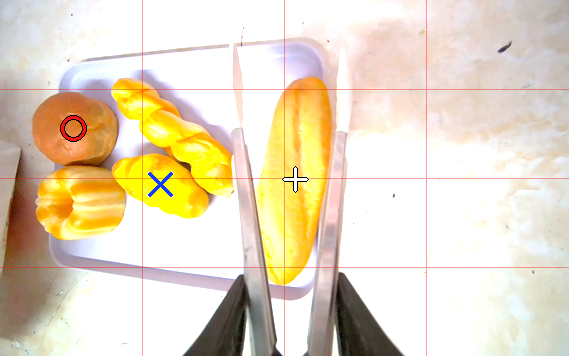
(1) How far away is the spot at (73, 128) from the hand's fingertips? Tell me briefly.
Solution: The gap is 31.1 cm.
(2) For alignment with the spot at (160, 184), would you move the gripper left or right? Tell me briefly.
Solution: The spot at (160, 184)? left.
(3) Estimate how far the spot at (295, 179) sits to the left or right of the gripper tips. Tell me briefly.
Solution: For the spot at (295, 179): 0.9 cm right.
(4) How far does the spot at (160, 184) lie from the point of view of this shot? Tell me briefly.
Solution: Around 21.8 cm.
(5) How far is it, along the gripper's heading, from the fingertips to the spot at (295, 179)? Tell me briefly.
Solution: About 9.6 cm along the axis.
